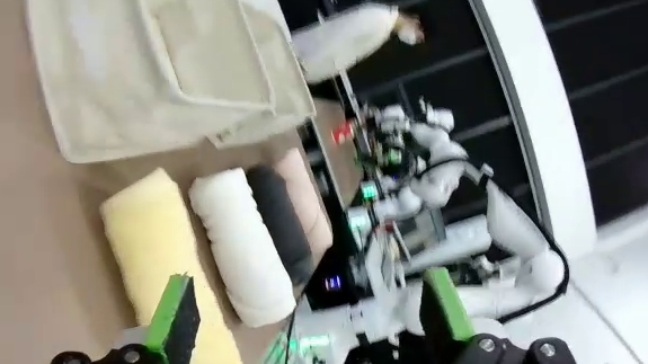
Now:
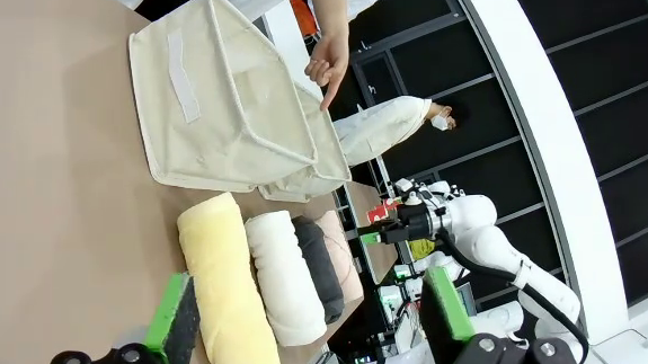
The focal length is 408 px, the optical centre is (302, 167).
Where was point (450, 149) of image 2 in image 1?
[414, 58]
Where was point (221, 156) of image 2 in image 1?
[146, 125]
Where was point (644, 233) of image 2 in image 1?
[616, 155]
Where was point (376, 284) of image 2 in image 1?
[344, 209]
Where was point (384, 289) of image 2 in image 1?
[352, 211]
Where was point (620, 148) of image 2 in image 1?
[591, 67]
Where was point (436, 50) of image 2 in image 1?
out of view
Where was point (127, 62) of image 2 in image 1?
[25, 10]
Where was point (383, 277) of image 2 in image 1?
[350, 200]
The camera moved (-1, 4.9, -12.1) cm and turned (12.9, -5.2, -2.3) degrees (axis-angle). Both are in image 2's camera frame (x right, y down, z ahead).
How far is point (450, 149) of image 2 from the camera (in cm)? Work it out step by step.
Same point in image 1: (414, 58)
Lens distortion: small
Without the rotation = (414, 58) rotated by (-12.9, 5.2, 2.3) degrees = (453, 156)
Parallax in y = 156 - 149 = 7 px, too small to triangulate
Estimated depth ~ 448.1 cm
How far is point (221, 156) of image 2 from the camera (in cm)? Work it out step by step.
Same point in image 1: (146, 125)
Lens distortion: too large to triangulate
Estimated depth ~ 46.6 cm
